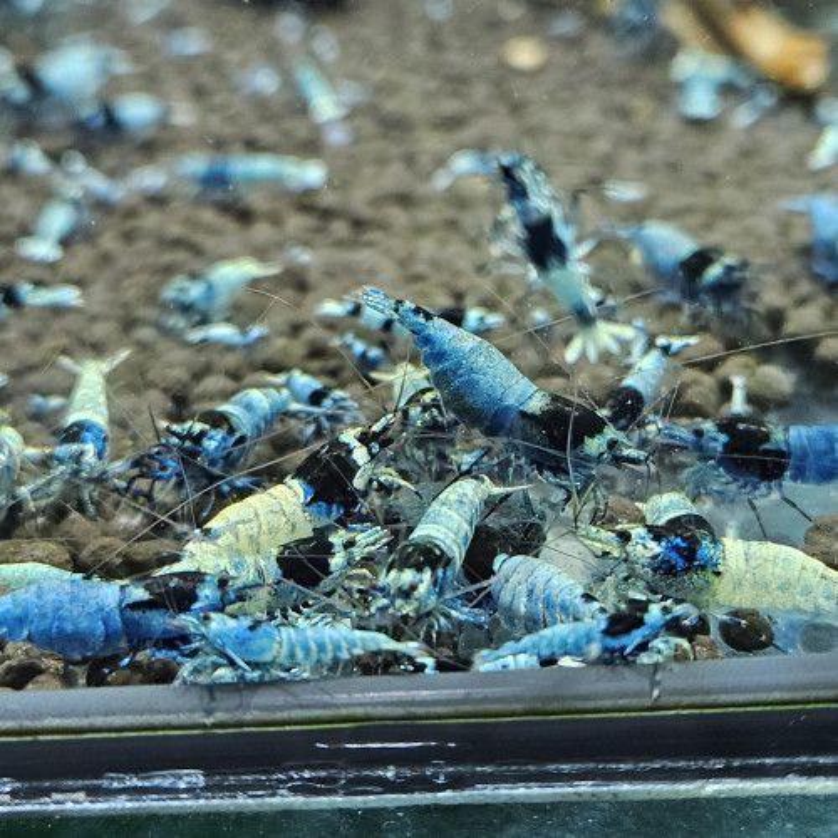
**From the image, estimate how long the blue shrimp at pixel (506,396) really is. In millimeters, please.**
Roughly 24mm

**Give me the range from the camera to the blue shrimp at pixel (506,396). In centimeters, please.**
Roughly 10.2cm

